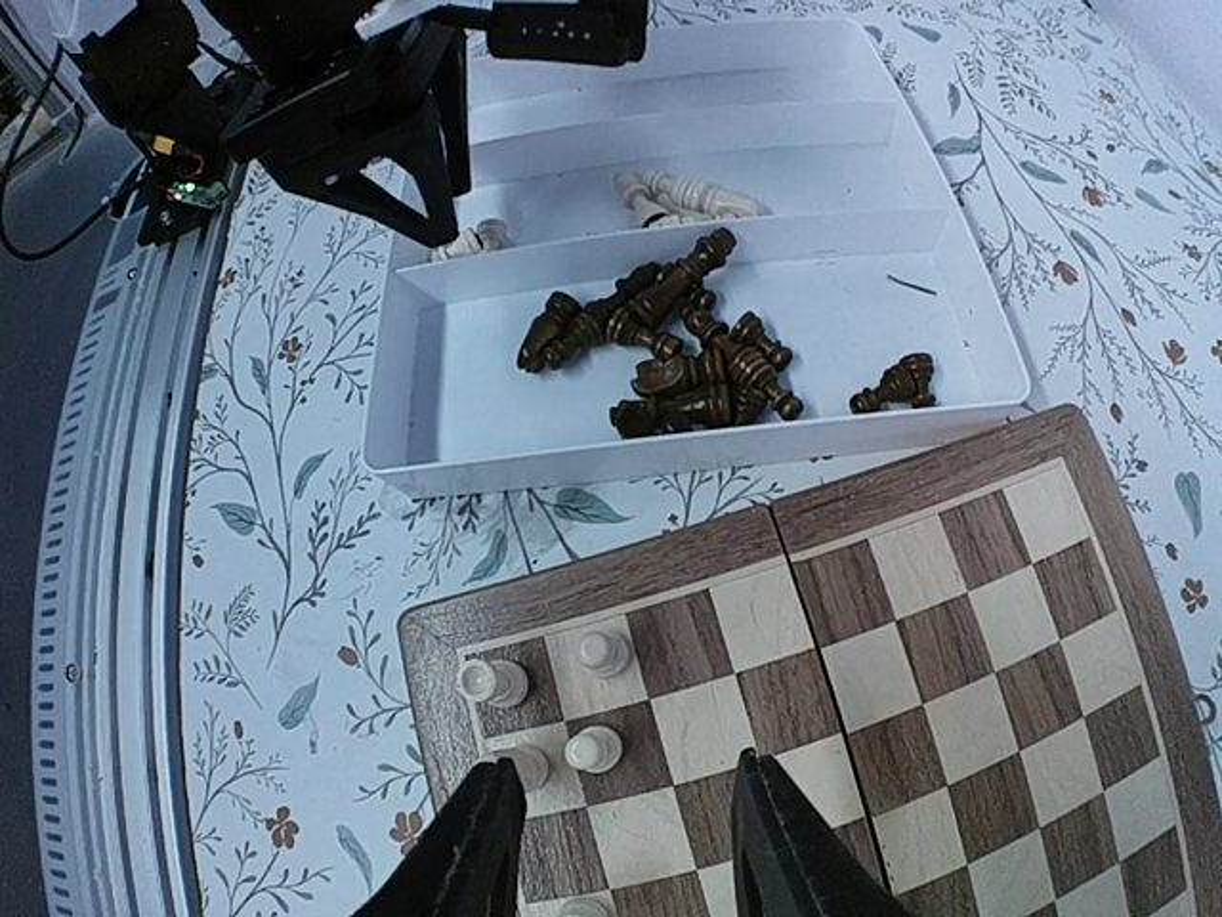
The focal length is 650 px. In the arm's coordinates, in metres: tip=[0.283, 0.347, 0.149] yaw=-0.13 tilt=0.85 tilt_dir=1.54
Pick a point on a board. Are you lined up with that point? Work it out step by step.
Board: pixel (927, 644)
Spot straight below the gripper: (664, 749)
Error right in the image ≈ 0.092 m
Error up in the image ≈ 0.027 m
Image right, in the arm's axes = (cos(yaw), sin(yaw)) = (cos(-0.13), sin(-0.13)) = (0.992, -0.130)
Image up, in the arm's axes = (-sin(yaw), cos(yaw)) = (0.130, 0.992)
Move = error right × image right + error up × image up = 0.092 × (0.992, -0.130) + 0.027 × (0.130, 0.992) = (0.095, 0.015) m
Goal = tip + move = (0.283, 0.347) + (0.095, 0.015) = (0.378, 0.362) m
Length of the move = √(0.095² + 0.015²) = 0.096 m
Lined up (within 0.02 m)? 0.096 ≥ 0.02, so no
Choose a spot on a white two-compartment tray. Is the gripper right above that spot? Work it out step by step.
White two-compartment tray: pixel (787, 113)
Spot straight below the gripper: (664, 749)
Error right in the image ≈ 0.081 m
Error up in the image ≈ 0.291 m
Image right, in the arm's axes = (cos(yaw), sin(yaw)) = (cos(-0.13), sin(-0.13)) = (0.992, -0.130)
Image up, in the arm's axes = (-sin(yaw), cos(yaw)) = (0.130, 0.992)
Move = error right × image right + error up × image up = 0.081 × (0.992, -0.130) + 0.291 × (0.130, 0.992) = (0.118, 0.278) m
Goal = tip + move = (0.283, 0.347) + (0.118, 0.278) = (0.401, 0.625) m
Length of the move = √(0.118² + 0.278²) = 0.302 m
Lined up (within 0.02 m)? 0.302 ≥ 0.02, so no
